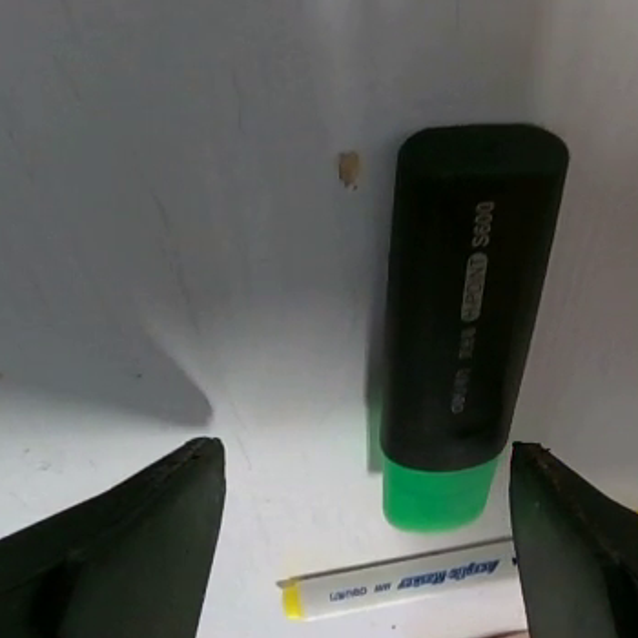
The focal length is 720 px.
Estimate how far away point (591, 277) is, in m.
0.13
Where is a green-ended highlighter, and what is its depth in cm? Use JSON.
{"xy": [478, 186], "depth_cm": 9.7}
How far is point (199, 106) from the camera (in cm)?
9.4
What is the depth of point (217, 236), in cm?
11.3
